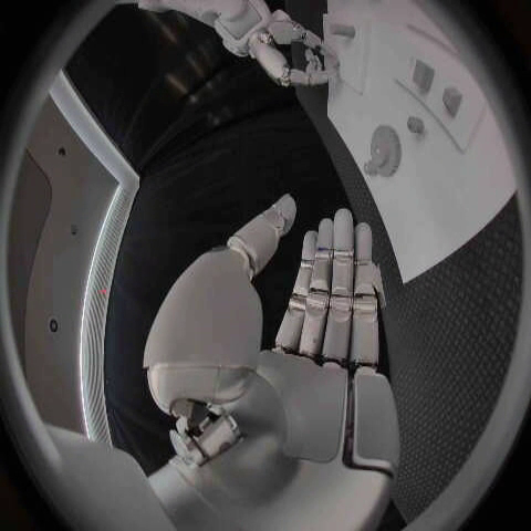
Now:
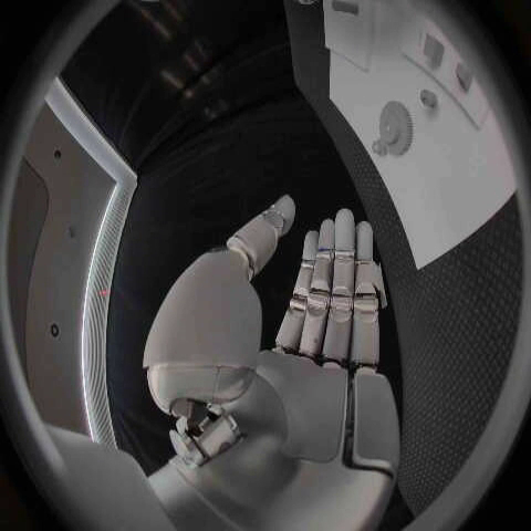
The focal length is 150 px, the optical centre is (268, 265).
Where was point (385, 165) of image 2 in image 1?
[375, 185]
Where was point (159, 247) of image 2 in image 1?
[160, 249]
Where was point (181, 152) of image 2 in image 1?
[184, 156]
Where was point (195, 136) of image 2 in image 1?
[197, 141]
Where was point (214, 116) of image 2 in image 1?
[217, 123]
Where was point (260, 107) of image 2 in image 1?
[262, 115]
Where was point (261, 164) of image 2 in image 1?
[262, 172]
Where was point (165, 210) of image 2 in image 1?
[166, 213]
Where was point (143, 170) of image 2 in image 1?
[145, 173]
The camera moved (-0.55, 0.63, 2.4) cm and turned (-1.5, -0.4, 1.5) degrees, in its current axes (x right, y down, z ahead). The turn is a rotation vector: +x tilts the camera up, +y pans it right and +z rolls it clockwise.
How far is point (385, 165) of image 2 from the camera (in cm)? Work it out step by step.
In image 1: (375, 185)
Lens distortion: too large to triangulate
Depth ≈ 17.7 cm
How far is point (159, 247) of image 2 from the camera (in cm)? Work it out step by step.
In image 1: (160, 249)
Lens distortion: too large to triangulate
Depth ≈ 87.9 cm
